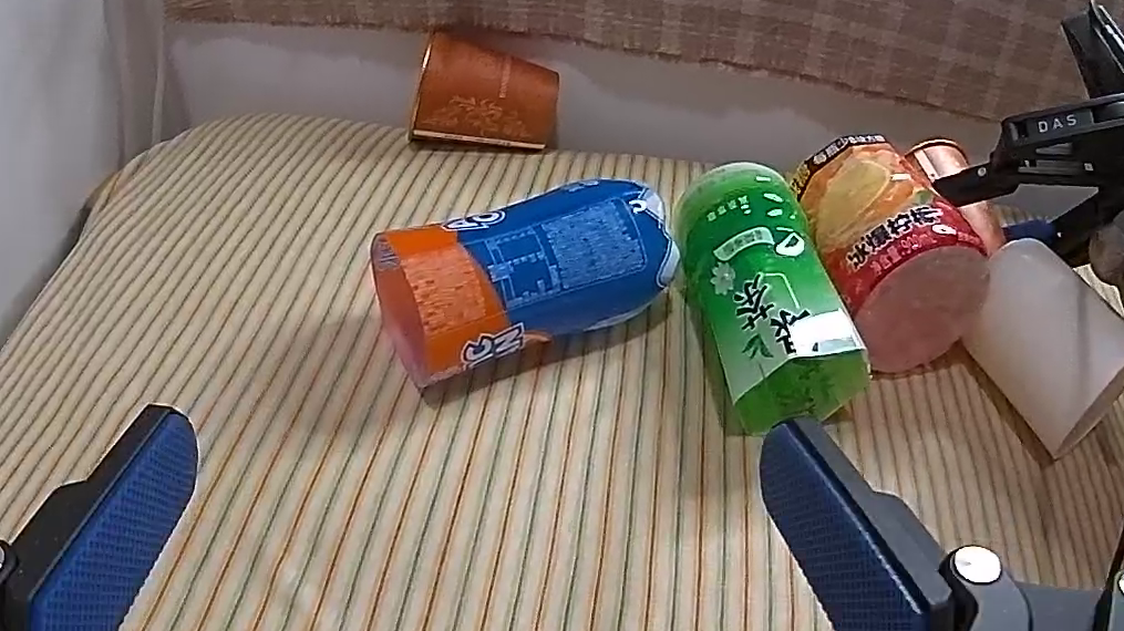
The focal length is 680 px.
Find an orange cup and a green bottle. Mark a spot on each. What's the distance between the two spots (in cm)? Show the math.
Orange cup: pixel (472, 95), depth: about 39.4 cm
Green bottle: pixel (780, 335), depth: about 23.5 cm
Difference in the image plane: about 16.4 cm
Depth difference = 39.4 - 23.5 = 15.9 cm
Straight-line distance = sqrt(difference in the image plane^2 + depth difference^2) = sqrt(16.4^2 + 15.9^2) = 22.8 cm
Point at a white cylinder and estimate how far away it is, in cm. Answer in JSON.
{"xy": [1051, 375], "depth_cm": 21.9}
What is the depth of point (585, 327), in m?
0.282
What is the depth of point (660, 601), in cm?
20.3
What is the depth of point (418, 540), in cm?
22.3
